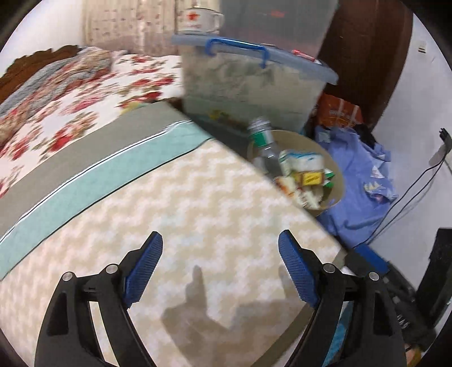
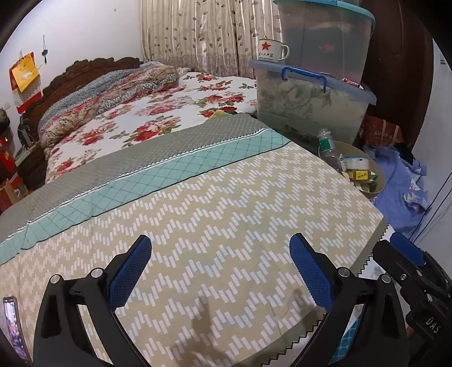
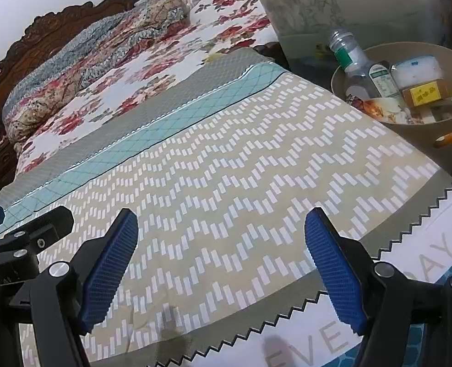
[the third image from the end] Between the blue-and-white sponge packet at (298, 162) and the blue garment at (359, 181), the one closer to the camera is the blue-and-white sponge packet.
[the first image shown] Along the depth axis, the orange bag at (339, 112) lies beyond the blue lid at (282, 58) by 54.0 centimeters.
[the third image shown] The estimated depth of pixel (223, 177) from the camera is 28.1 centimeters.
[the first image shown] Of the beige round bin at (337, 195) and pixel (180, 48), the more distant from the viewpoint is pixel (180, 48).
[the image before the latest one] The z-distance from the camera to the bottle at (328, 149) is 36.6 centimeters.
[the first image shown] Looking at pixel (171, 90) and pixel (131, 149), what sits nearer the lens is pixel (131, 149).
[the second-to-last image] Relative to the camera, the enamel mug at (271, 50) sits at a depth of 43.3 centimeters.
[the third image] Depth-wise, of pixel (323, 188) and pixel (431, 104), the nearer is pixel (323, 188).
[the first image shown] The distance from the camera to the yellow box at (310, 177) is 29.8 centimeters.
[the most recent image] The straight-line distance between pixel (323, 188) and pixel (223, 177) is 10.0 centimeters.
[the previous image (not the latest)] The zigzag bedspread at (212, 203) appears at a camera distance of 26.1 centimeters.
